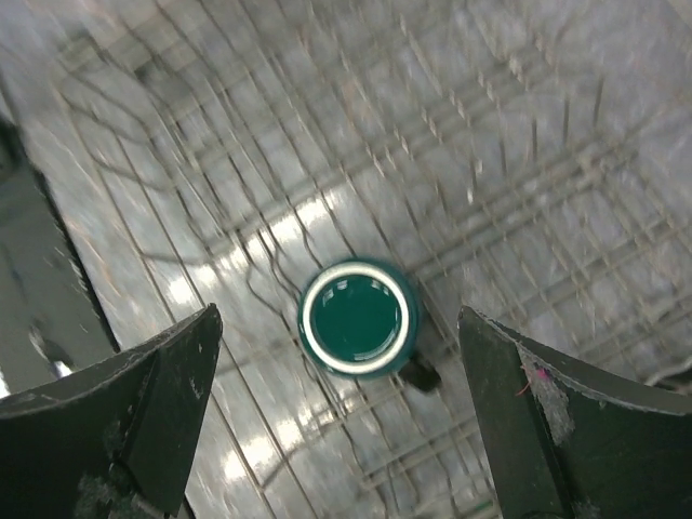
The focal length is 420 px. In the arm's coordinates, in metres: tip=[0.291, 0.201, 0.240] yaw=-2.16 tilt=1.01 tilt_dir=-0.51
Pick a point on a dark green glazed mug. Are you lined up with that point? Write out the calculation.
Dark green glazed mug: pixel (359, 308)
Spot straight below the gripper: (365, 319)
Gap right in the image ≈ -0.004 m
Gap up in the image ≈ 0.007 m
Image right, in the arm's axes = (cos(yaw), sin(yaw)) = (cos(-2.16), sin(-2.16)) = (-0.556, -0.831)
Image up, in the arm's axes = (-sin(yaw), cos(yaw)) = (0.831, -0.556)
Move = gap right · image right + gap up · image up = -0.004 · (-0.556, -0.831) + 0.007 · (0.831, -0.556) = (0.008, -0.001) m
Goal = tip + move = (0.291, 0.201) + (0.008, -0.001) = (0.299, 0.200) m
Distance to move = √(0.008² + (-0.001)²) = 0.008 m
Lined up (within 0.02 m)? 0.008 < 0.02, so yes
